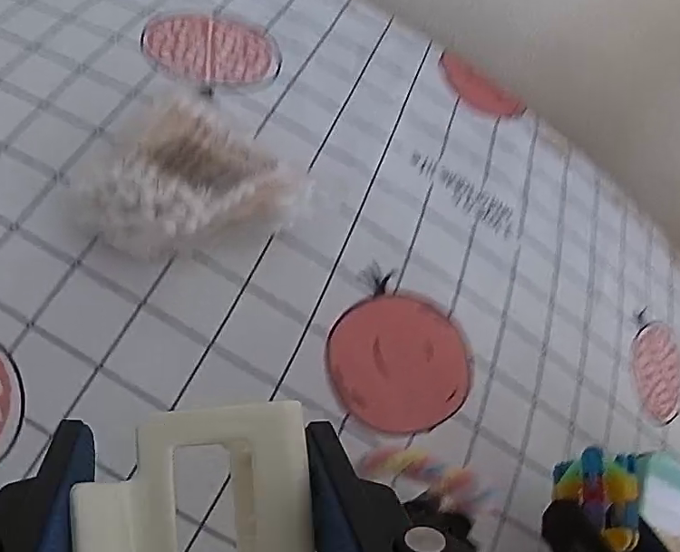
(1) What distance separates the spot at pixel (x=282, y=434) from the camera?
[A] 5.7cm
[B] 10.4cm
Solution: B
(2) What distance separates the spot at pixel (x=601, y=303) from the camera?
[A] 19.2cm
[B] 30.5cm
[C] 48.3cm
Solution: B
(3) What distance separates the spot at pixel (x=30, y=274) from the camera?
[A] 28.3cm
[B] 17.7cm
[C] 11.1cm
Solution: B
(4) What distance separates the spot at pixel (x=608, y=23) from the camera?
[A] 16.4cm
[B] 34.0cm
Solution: B
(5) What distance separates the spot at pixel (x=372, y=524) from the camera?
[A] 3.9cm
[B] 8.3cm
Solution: B
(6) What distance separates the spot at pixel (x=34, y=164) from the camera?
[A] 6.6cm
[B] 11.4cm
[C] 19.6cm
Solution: C
